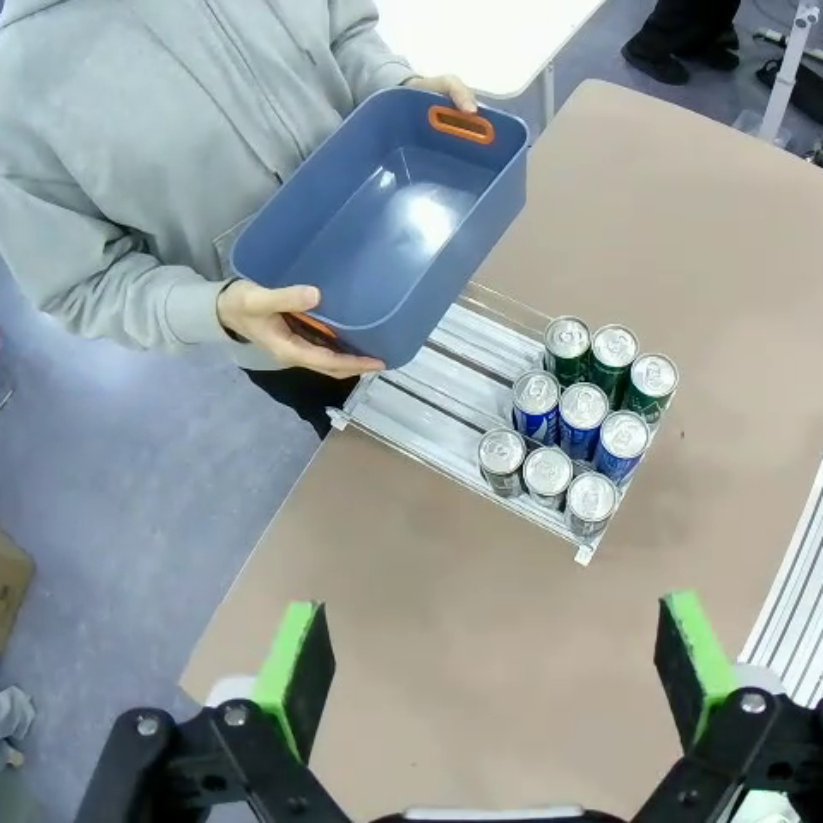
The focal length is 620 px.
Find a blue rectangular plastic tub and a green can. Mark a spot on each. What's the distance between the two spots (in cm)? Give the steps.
Blue rectangular plastic tub: pixel (386, 222), depth ≈ 64.6 cm
Green can: pixel (654, 376), depth ≈ 64.1 cm
Offset in the image plane ≈ 33.4 cm
Depth offset = 64.6 − 64.1 = 0.5 cm
Distance = √(offset in the image plane² + depth offset²) = √(33.4² + 0.5²) = 33.4 cm
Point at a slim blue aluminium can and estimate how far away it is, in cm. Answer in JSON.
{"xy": [585, 403], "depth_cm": 63.7}
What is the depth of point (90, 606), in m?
1.62
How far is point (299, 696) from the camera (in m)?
0.11
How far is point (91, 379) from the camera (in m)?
1.92
